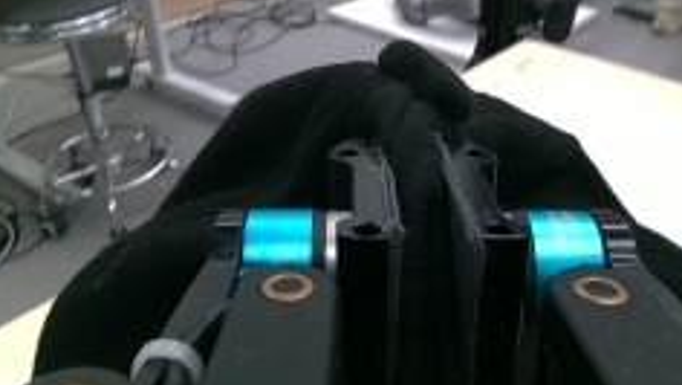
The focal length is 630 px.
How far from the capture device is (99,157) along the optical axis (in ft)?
5.004

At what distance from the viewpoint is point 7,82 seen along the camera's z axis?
2253 millimetres

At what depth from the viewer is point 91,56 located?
7.421 ft

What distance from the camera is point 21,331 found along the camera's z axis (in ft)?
1.551

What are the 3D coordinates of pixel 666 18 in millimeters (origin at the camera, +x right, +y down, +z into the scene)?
(1284, -685, 2415)

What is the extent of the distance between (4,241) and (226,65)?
1044 millimetres

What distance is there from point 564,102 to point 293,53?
5.753 ft

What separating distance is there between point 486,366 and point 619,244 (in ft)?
0.077

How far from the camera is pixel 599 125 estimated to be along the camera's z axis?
0.646 meters

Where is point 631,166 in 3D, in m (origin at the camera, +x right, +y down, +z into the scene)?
(0.273, -0.025, 0.583)

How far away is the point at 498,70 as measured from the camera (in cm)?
77.0

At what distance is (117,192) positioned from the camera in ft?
4.966

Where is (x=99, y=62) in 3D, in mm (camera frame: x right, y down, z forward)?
(-861, -467, 2226)

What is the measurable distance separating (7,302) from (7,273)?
9.6cm

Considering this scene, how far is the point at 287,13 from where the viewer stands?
2693 millimetres

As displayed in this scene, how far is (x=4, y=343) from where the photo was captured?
46.4 centimetres

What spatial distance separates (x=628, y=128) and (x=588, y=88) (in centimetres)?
9.5
